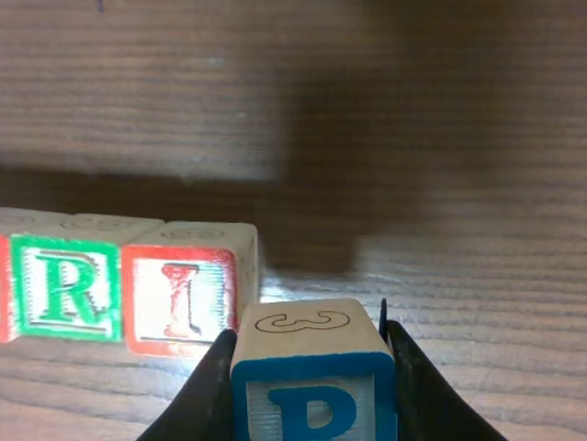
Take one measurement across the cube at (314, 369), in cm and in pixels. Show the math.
Physical span ≈ 3.0 cm
Endpoints: (231, 369), (394, 369)
Apparent span = 394 - 231 = 163 px
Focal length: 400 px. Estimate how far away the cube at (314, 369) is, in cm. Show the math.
Distance = focal length * physical span / apparent span = 400 * 3.0 / 163 = 7.4 cm
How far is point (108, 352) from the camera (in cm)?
13.8
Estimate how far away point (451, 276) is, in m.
0.126
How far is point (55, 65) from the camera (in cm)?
12.1
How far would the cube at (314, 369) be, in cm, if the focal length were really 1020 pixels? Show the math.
Distance = focal length * physical span / apparent span = 1020 * 3.0 / 163 = 18.8 cm
